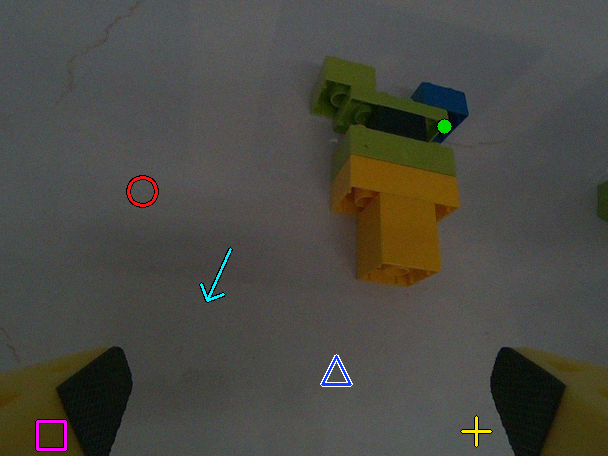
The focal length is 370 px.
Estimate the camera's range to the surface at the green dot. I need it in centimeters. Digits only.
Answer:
22.6
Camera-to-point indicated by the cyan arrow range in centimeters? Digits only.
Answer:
17.6
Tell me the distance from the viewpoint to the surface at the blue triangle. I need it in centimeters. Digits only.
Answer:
17.9
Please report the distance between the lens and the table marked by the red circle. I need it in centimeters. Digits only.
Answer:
18.8
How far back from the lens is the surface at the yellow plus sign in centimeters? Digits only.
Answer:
18.5
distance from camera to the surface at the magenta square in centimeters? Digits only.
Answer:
6.8
